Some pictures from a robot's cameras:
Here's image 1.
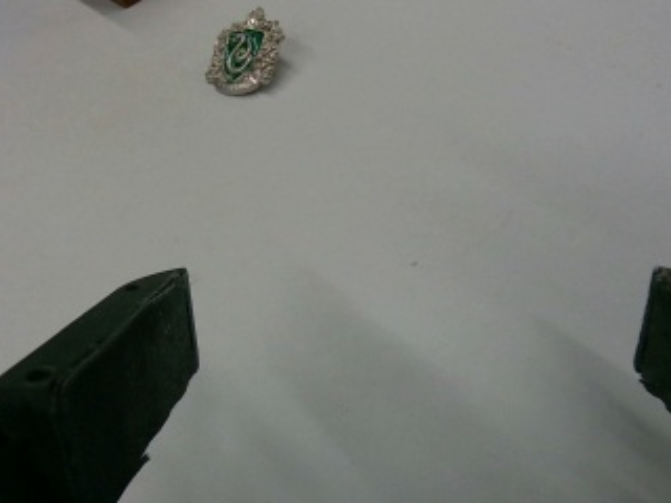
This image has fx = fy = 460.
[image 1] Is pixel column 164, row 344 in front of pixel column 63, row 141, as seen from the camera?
yes
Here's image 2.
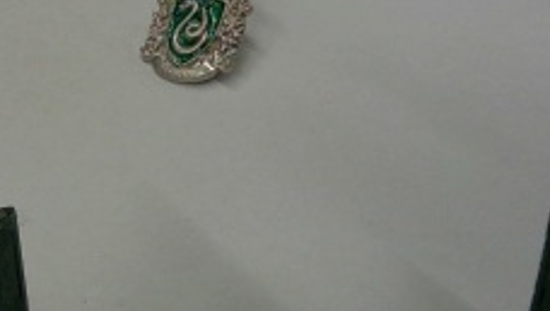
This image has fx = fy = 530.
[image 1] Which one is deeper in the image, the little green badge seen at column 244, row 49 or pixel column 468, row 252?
the little green badge seen at column 244, row 49
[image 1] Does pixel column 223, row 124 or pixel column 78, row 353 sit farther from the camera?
pixel column 223, row 124
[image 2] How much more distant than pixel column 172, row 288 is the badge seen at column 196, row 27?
3.8 cm
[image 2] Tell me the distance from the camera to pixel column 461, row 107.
15.3 cm
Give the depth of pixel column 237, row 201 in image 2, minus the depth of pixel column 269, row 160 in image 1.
-2.8 cm
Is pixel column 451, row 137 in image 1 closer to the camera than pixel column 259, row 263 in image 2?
no
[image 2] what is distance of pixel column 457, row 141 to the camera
14.7 cm
